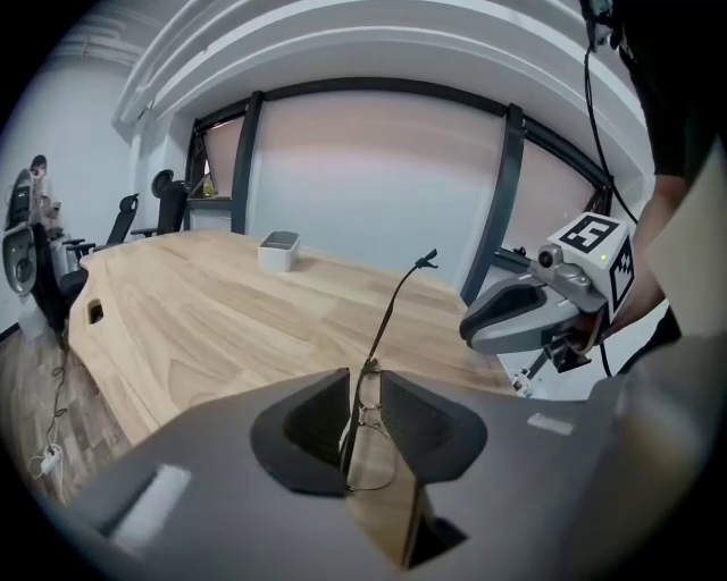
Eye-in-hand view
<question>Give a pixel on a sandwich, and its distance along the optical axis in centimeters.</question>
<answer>This image doesn't seem to have a sandwich in it.</answer>
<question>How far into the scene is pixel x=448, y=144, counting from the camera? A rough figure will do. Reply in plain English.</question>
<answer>I'd say 74 cm.</answer>
